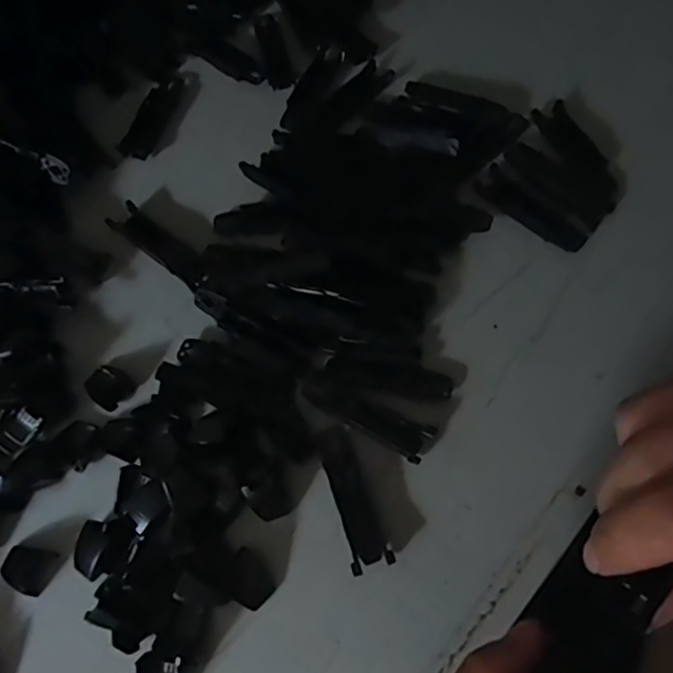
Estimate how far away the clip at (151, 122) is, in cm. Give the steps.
Edges: (176, 75), (131, 157)
Physical span ≈ 5.7 cm
Span in pixels = √((176 - 131)² + (157 - 75)²) = 94 px
Focal length ≈ 630 px
Depth = focal length · physical span / span in pixels = 630 · 5.7 / 94 = 38.2 cm
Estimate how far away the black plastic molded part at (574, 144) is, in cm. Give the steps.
Edges: (543, 113), (608, 201)
Physical span ≈ 6.0 cm
Span in pixels = √((608 - 543)² + (201 - 113)²) = 109 px
Depth = focal length · physical span / span in pixels = 630 · 6.0 / 109 = 34.7 cm
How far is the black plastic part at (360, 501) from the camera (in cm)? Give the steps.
Edges: (327, 429), (373, 564)
Physical span ≈ 6.3 cm
Span in pixels = √((373 - 327)² + (564 - 429)²) = 143 px
Depth = focal length · physical span / span in pixels = 630 · 6.3 / 143 = 27.8 cm
